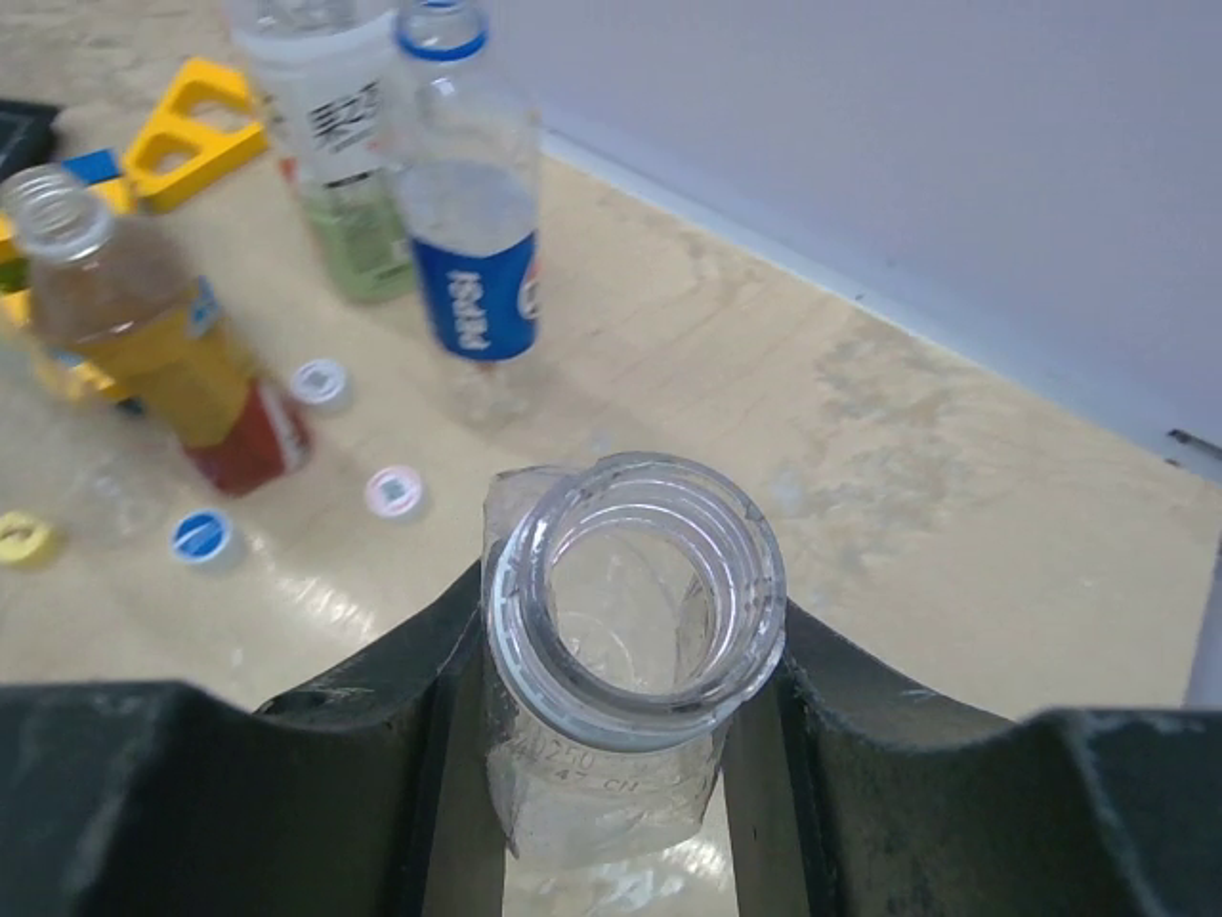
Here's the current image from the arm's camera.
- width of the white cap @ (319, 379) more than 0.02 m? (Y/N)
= Y
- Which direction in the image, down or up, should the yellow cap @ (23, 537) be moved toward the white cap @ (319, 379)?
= up
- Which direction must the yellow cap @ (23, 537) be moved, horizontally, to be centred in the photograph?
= right
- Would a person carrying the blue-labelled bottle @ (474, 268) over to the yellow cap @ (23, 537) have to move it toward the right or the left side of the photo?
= left
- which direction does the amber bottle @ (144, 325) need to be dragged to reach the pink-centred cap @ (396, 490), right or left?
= right
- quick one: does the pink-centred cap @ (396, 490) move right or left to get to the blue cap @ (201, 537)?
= left
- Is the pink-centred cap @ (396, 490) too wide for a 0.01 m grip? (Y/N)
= Y
